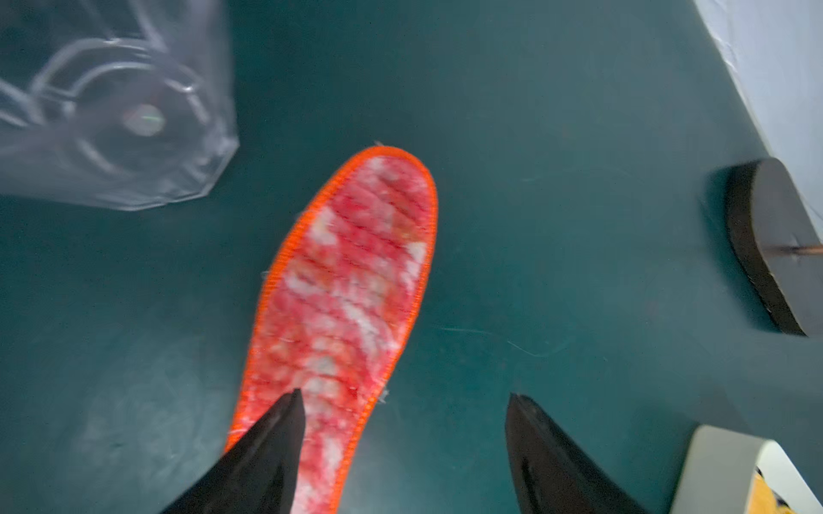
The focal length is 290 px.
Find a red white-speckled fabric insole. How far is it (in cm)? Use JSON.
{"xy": [341, 295], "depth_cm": 13.5}
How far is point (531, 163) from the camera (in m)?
0.198
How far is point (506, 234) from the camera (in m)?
0.187
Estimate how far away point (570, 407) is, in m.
0.200
